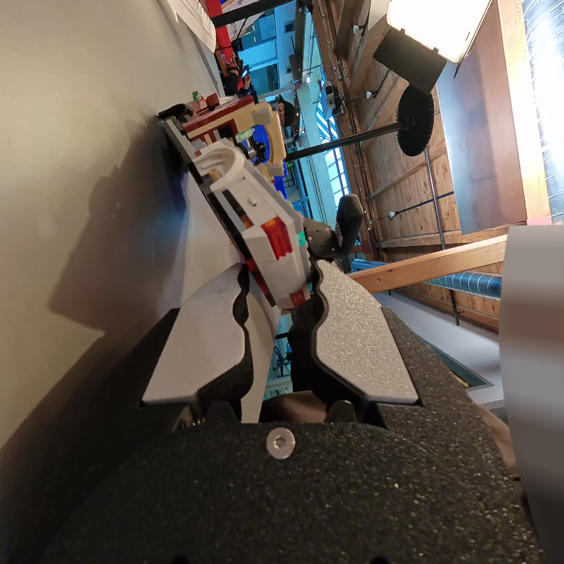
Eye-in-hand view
How much distance separates the camera from the spot at pixel <67, 255> in centimetres?
Answer:
roughly 8.4 cm
the depth at the spot at pixel <424, 252> in centimetres?
Answer:
roughly 447.6 cm
What's the z-distance of the spot at pixel <112, 4> from the camera in centimetres?
Answer:
roughly 16.3 cm
How far is the spot at pixel <213, 202> from me, looking through this camera in centimetres?
Answer:
roughly 10.7 cm
Depth-wise, which is further back, the spot at pixel <522, 42> or the spot at pixel <52, 310>?
Answer:
the spot at pixel <522, 42>
